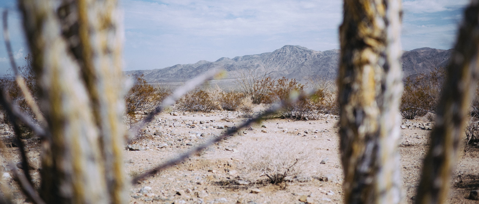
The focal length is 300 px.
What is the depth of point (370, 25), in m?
0.714
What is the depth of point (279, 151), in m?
2.437
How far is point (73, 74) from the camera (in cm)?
61.5
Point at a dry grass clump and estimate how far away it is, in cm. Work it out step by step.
Pixel: (275, 160)
Edges: (238, 168), (312, 153)
Span in the image = sqrt((312 - 238)^2 + (168 - 153)^2) = 76 px
Physical span ≈ 62.0 cm
Depth = focal length * physical span / span in the image = 300 * 62.0 / 76 = 244.7 cm
